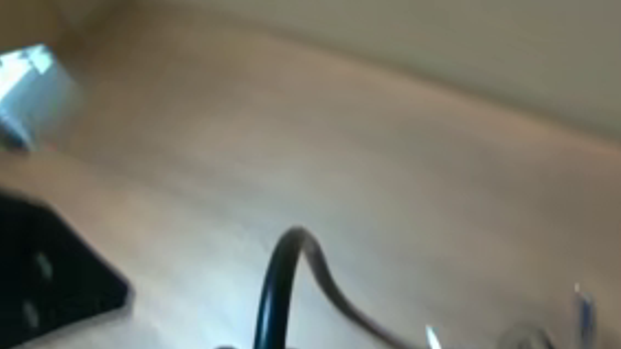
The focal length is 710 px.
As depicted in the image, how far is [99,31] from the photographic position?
3.280 feet

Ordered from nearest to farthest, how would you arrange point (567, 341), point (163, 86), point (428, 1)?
point (567, 341)
point (428, 1)
point (163, 86)

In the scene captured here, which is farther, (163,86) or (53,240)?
(163,86)

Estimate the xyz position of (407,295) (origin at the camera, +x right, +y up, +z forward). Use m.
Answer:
(0.081, -0.102, 0.624)

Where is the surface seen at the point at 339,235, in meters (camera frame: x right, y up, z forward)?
(0.025, -0.057, 0.678)

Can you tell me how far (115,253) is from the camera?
0.728 m

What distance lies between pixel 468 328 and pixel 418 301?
47mm

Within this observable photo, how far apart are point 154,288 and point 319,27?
0.363 metres

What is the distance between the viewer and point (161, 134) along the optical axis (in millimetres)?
827

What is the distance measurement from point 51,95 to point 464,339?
38.4 centimetres

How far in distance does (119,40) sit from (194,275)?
0.432m

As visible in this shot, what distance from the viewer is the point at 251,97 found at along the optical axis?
2.721 feet

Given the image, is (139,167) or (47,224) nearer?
(47,224)

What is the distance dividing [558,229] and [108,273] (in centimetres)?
42.6

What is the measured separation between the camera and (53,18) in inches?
38.90

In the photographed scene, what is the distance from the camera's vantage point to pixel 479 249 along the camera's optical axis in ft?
2.086

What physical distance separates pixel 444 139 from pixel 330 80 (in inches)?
6.40

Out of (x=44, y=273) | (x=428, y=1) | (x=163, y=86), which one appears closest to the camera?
(x=44, y=273)

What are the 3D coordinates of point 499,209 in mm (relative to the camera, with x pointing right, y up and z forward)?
(168, -30, 656)

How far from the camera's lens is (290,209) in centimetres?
71.3

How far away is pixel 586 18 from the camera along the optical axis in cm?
59.9

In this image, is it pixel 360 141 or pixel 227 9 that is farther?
pixel 227 9

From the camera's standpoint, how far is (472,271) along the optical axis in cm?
62.4
